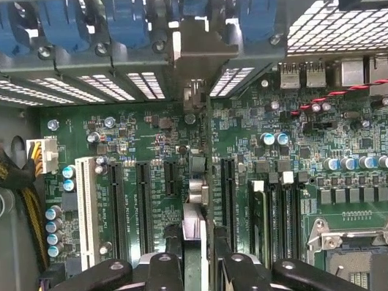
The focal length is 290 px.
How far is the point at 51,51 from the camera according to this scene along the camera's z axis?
0.099m

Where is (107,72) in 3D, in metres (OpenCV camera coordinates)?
(-0.034, -0.029, 0.112)

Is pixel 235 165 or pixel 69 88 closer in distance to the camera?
pixel 69 88

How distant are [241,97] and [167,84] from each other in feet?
0.273

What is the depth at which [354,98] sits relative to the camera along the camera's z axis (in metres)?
0.203

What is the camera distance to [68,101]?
18.5cm

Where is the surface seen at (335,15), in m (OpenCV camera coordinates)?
(0.059, -0.055, 0.122)

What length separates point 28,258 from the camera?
19.8 cm

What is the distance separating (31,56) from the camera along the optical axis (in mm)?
99

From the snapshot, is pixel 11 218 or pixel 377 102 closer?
pixel 11 218

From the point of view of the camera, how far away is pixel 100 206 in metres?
0.211

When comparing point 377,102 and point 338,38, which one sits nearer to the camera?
point 338,38

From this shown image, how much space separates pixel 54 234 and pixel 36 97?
0.104 metres

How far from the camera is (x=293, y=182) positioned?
0.208 meters

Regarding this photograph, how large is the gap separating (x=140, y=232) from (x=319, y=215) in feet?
0.440

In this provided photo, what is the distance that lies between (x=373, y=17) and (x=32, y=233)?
240mm

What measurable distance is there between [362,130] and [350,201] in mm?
53

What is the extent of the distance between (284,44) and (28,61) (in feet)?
0.301

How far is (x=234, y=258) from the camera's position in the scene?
4.20 inches

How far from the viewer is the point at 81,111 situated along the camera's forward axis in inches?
8.23

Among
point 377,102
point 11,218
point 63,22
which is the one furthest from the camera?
point 377,102

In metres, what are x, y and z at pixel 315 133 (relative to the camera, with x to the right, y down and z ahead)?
(0.089, -0.009, 0.216)

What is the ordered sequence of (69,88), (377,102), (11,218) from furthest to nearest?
1. (377,102)
2. (11,218)
3. (69,88)
